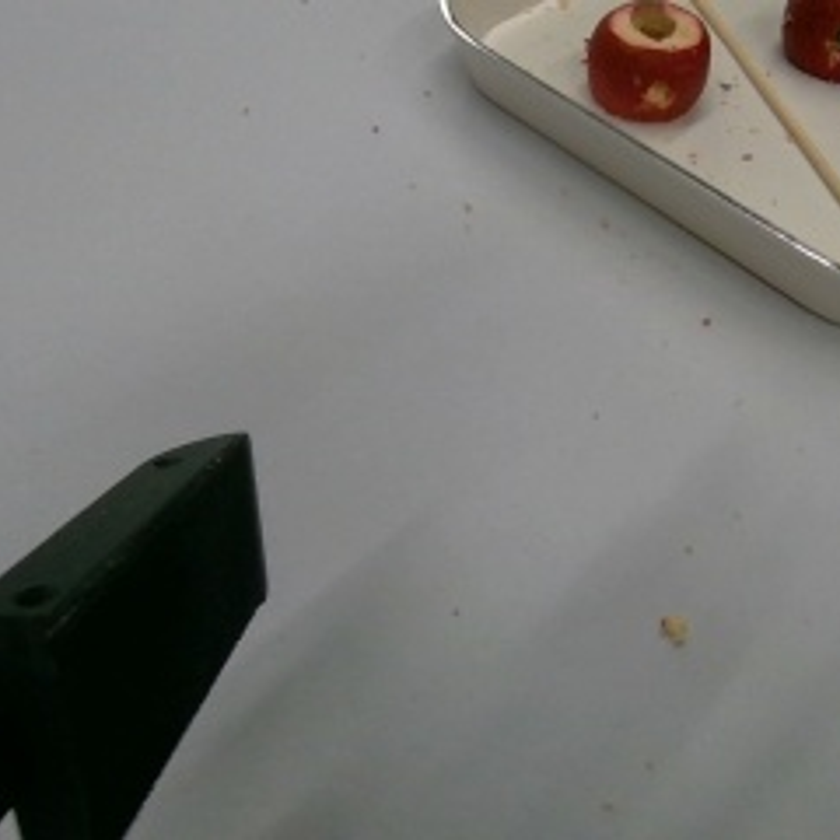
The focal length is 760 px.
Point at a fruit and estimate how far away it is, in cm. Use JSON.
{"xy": [652, 61], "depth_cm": 17.0}
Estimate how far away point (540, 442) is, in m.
0.138
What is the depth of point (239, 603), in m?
0.087
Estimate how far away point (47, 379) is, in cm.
14.0
